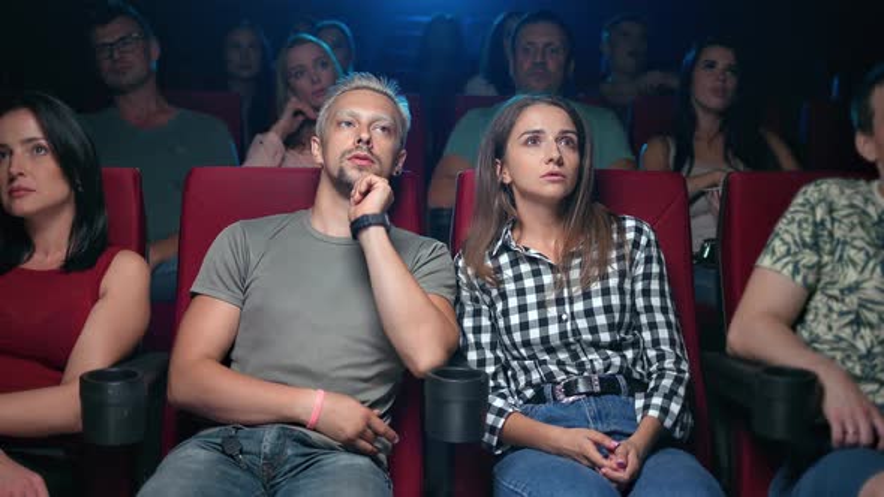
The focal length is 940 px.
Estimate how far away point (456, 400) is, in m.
1.106
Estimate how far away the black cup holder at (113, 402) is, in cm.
109.2
